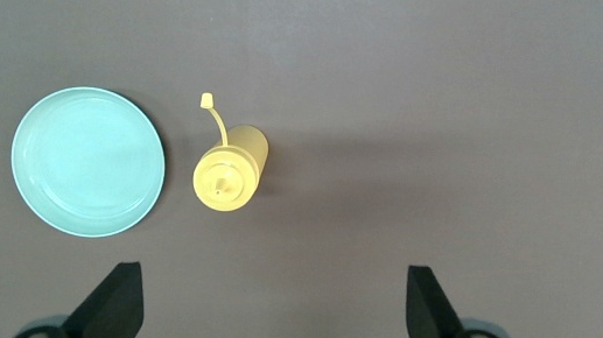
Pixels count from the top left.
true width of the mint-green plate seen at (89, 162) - 20 cm
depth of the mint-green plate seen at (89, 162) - 59 cm
